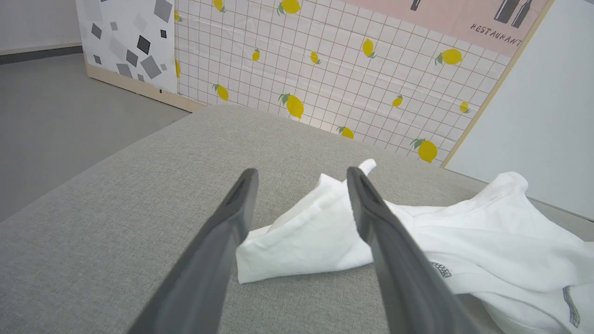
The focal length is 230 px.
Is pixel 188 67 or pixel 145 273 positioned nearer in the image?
pixel 145 273

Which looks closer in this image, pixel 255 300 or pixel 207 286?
pixel 207 286

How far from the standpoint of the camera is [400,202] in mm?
303

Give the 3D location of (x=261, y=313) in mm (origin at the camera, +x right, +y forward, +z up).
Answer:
(-27, 170, -118)

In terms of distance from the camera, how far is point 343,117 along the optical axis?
37.53 inches

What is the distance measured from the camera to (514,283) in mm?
197

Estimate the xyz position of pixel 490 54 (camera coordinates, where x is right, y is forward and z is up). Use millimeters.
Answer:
(648, 732, 348)

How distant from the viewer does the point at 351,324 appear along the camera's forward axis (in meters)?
0.17

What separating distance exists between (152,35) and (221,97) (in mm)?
386

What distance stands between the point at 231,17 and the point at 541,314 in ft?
3.50

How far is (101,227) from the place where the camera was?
199 mm

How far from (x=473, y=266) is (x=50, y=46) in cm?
206.3

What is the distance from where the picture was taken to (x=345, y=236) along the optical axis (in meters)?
0.18

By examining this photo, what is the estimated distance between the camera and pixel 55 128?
2.665ft

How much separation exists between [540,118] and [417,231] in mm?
1143

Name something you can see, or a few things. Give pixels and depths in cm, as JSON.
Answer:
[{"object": "lemon-patterned panel wall", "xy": [348, 69], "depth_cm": 86.0}]

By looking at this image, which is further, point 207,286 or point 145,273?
point 145,273

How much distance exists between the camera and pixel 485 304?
20.1 cm
